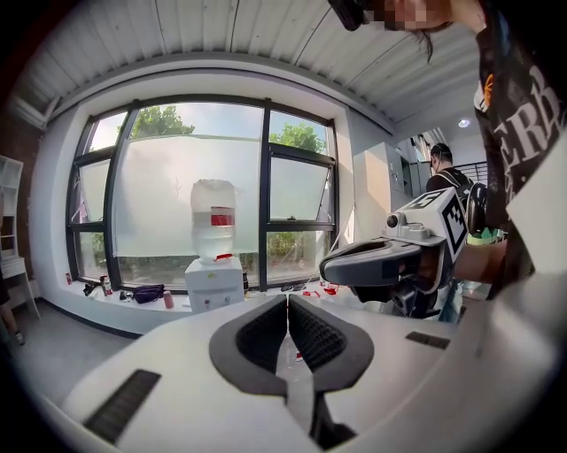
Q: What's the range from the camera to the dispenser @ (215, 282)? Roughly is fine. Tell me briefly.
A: The dispenser @ (215, 282) has a depth from the camera of 0.6 m.
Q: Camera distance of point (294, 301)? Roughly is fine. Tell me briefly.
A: Point (294, 301) has a depth from the camera of 0.1 m.
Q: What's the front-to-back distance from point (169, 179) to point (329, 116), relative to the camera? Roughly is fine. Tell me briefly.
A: From the viewpoint, point (329, 116) is farther than point (169, 179) by approximately 0.5 m.
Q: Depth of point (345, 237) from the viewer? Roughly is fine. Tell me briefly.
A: From the lens, point (345, 237) is about 1.5 m away.
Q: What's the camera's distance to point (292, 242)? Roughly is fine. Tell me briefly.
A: Seen from the camera, point (292, 242) lies at a depth of 1.6 m.
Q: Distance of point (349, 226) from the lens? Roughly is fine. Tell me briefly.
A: The range from the camera to point (349, 226) is 1.5 m.
